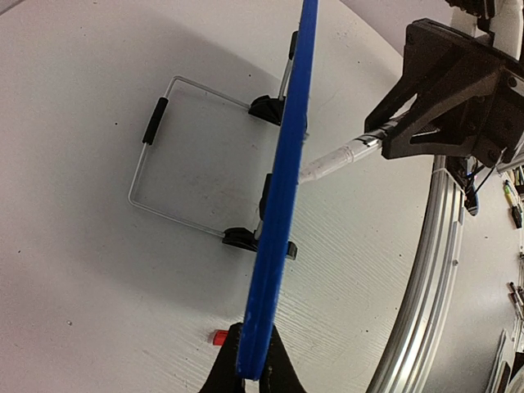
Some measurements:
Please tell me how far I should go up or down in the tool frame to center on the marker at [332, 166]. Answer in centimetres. 4.3 centimetres up
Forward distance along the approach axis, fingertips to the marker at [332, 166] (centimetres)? approx. 5.7 centimetres
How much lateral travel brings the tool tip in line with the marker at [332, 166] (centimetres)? 3.5 centimetres to the right
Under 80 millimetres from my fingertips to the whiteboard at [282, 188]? yes
